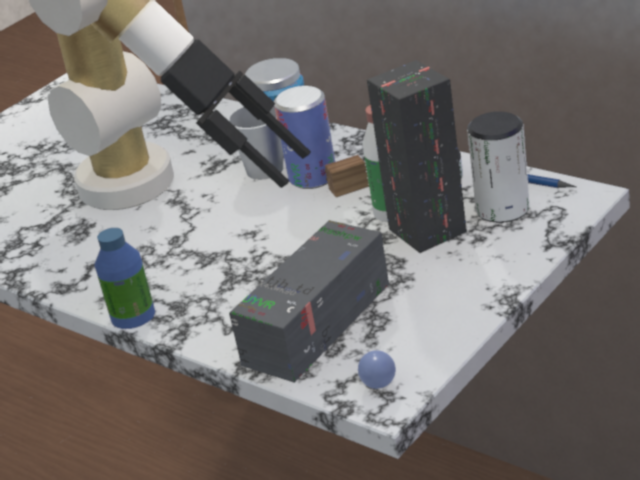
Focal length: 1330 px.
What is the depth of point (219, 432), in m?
2.691
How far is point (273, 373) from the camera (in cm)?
142.6
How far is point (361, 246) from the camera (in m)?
1.481
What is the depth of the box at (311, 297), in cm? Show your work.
Real size ≈ 21.5 cm
Opposite edges: (243, 366), (377, 231)
Size in the image = √((377 − 243)² + (366 − 231)²) = 190 px
Depth = focal length × real size ÷ size in the image = 1330 × 21.5 ÷ 190 = 150.5 cm
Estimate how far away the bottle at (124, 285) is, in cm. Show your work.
Real size ≈ 12.2 cm
Opposite edges: (108, 228), (136, 327)
Size in the image = √((136 − 108)² + (327 − 228)²) = 103 px
Depth = focal length × real size ÷ size in the image = 1330 × 12.2 ÷ 103 = 157.5 cm
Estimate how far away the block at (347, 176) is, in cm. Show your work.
Real size ≈ 4.2 cm
Opposite edges: (342, 160), (352, 191)
Size in the image = √((352 − 342)² + (191 − 160)²) = 33 px
Depth = focal length × real size ÷ size in the image = 1330 × 4.2 ÷ 33 = 169.3 cm
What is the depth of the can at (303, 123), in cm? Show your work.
Real size ≈ 13.3 cm
Opposite edges: (297, 87), (314, 188)
Size in the image = √((314 − 297)² + (188 − 87)²) = 102 px
Depth = focal length × real size ÷ size in the image = 1330 × 13.3 ÷ 102 = 173.4 cm
